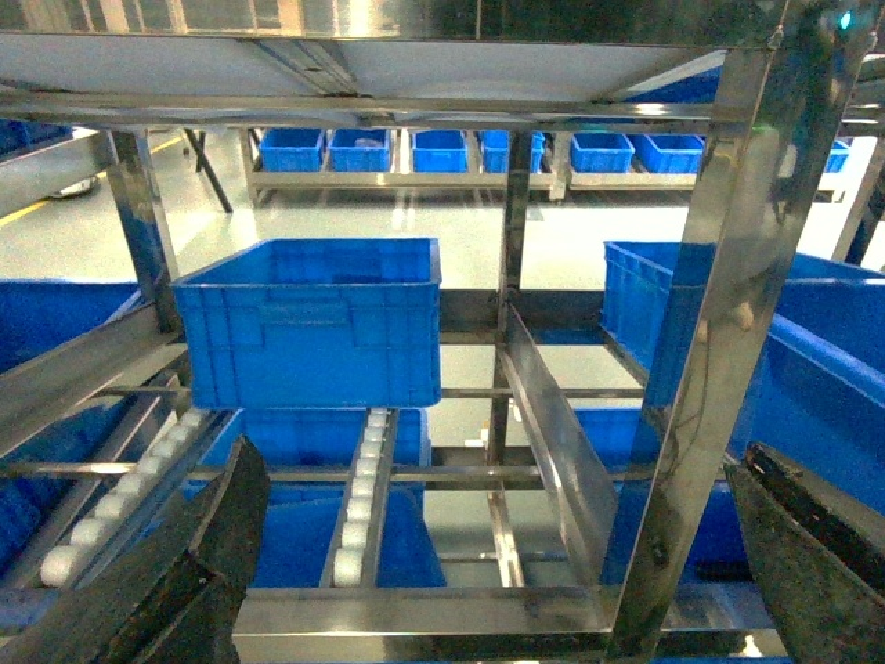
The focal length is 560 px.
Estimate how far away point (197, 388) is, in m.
0.69
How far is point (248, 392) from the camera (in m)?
0.69
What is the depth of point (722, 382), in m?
0.29
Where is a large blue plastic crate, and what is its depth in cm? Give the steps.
Position in the image: (299, 324)
Edges: (184, 325), (439, 322)
Size in the image = √((439 - 184)² + (325 - 322)²) = 255 px
Real size ≈ 30.2 cm
Depth = focal length · real size / size in the image = 560 · 30.2 / 255 = 66.3 cm
